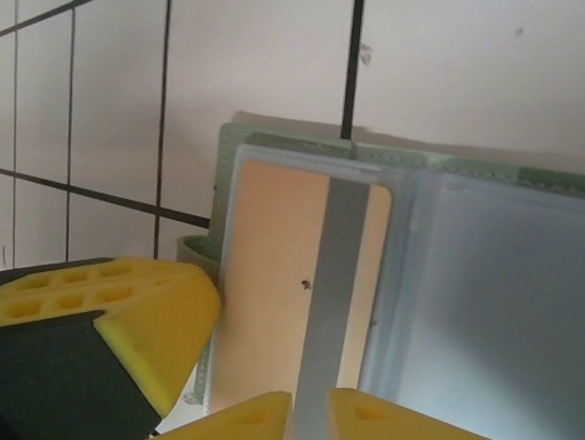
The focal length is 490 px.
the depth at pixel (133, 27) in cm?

22.2

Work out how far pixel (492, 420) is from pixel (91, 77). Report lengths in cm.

24.1

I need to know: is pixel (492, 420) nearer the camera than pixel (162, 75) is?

yes

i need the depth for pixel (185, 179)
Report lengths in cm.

19.5

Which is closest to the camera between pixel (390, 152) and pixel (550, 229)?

pixel (550, 229)

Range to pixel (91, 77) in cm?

25.5

